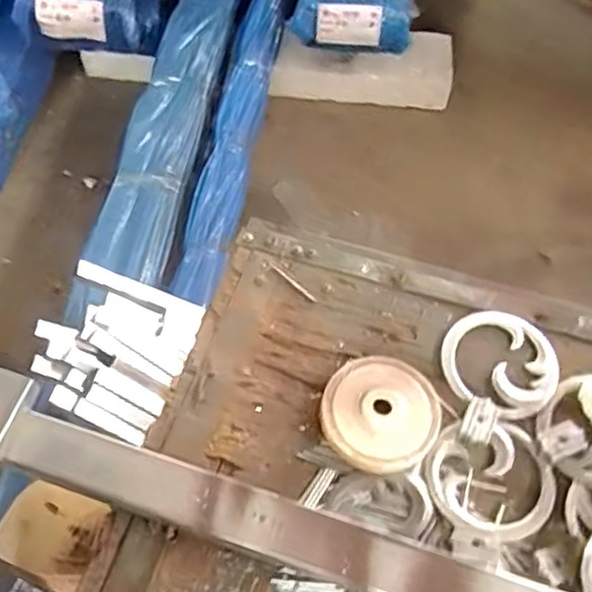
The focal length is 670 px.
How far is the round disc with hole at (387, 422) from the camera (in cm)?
55.2
